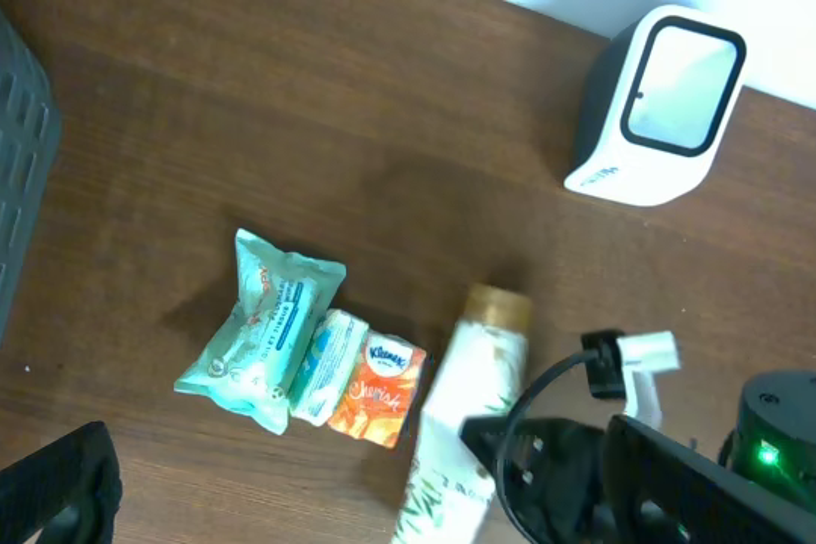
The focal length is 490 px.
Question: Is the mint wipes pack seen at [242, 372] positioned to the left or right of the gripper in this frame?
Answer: Left

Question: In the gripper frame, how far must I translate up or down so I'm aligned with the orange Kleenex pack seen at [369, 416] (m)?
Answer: Down: 0.171 m

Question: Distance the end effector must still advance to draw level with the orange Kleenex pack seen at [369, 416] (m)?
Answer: About 0.196 m

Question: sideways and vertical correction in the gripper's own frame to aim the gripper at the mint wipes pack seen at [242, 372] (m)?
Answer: Left: 0.078 m, down: 0.127 m

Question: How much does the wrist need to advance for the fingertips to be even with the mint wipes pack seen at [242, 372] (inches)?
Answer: About 7.4 in

